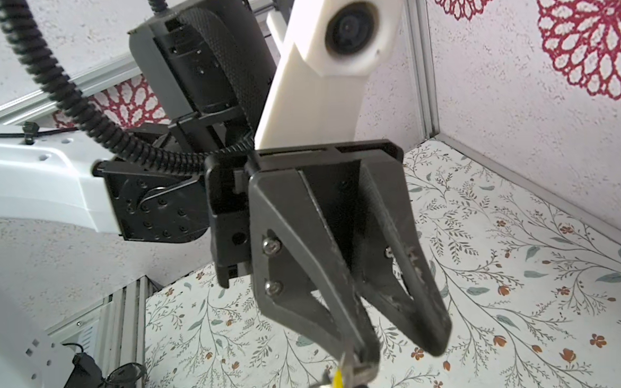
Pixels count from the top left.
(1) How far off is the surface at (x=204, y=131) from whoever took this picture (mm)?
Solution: 226 mm
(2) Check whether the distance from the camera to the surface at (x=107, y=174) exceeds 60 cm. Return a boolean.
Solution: false
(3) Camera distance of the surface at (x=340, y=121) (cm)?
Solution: 17.4 cm
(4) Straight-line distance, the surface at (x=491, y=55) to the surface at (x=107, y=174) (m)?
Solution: 0.616 m
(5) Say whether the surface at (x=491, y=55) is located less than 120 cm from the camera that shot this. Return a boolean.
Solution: true
